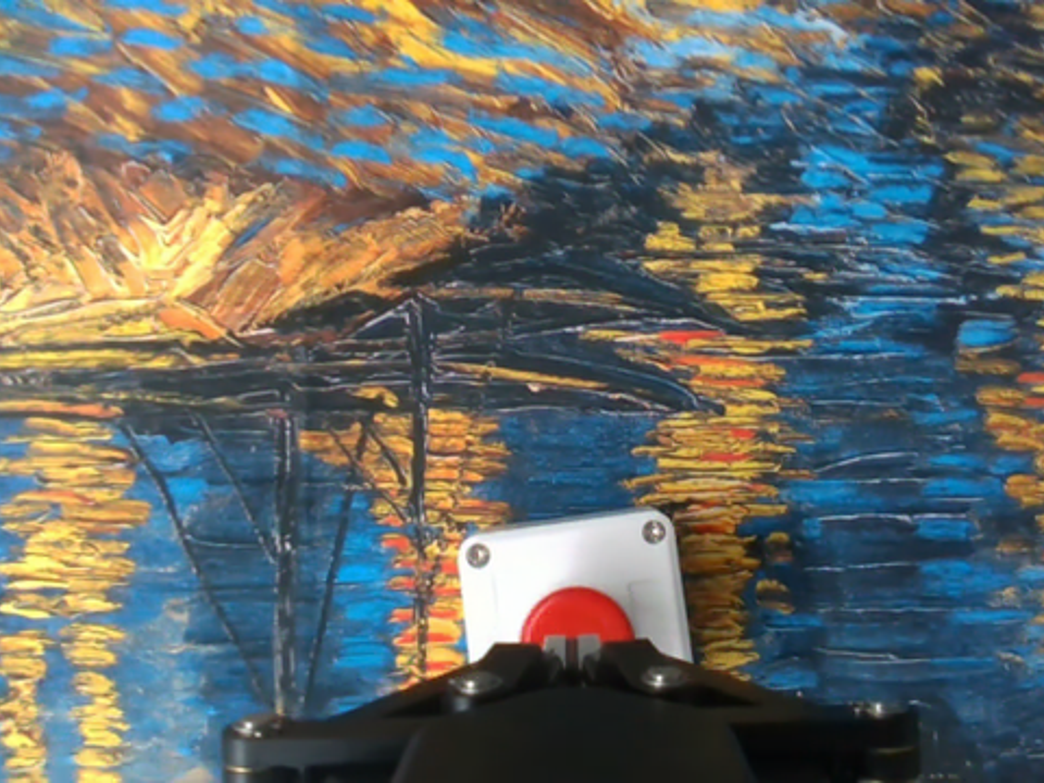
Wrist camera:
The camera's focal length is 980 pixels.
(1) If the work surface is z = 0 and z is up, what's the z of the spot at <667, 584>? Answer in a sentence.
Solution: It's 63 mm up.
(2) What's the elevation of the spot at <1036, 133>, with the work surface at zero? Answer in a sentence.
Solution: Its height is 0 mm.
